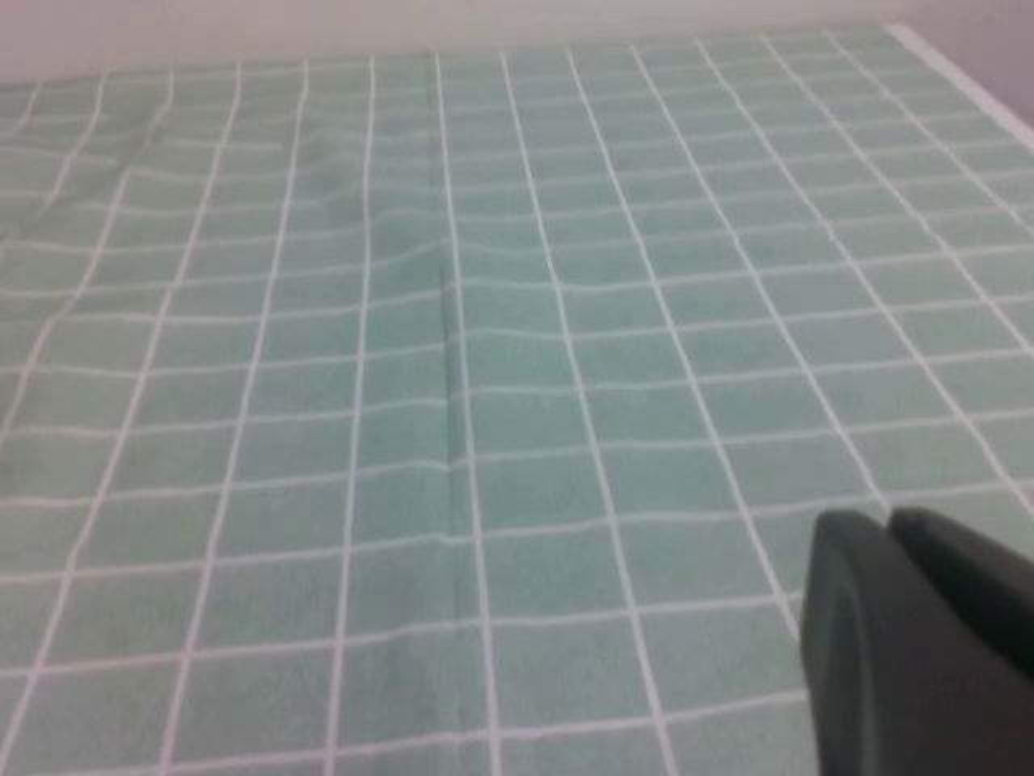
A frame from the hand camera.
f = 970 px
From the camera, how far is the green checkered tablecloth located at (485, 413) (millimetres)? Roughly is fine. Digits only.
390

